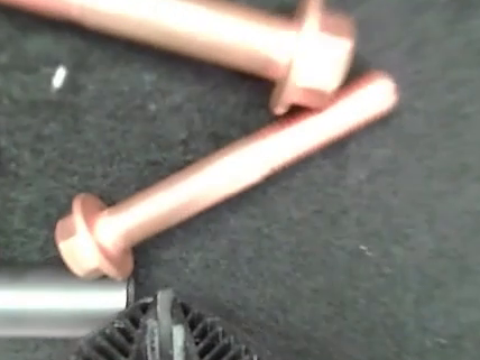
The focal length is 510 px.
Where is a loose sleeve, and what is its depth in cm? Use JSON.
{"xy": [51, 305], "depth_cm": 12.1}
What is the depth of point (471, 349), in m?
0.145
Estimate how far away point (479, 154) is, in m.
0.114
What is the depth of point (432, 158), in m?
0.115
